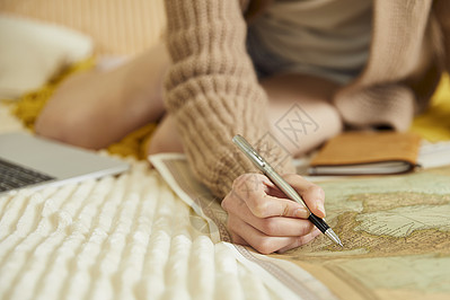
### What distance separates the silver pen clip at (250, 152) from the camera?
About 63.9 centimeters

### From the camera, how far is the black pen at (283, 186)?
About 62.3 centimeters

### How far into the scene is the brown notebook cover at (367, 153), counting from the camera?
About 84.9 centimeters

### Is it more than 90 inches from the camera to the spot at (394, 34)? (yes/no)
No

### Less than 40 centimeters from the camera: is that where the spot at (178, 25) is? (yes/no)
No

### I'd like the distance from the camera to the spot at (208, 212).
About 69.1 centimeters

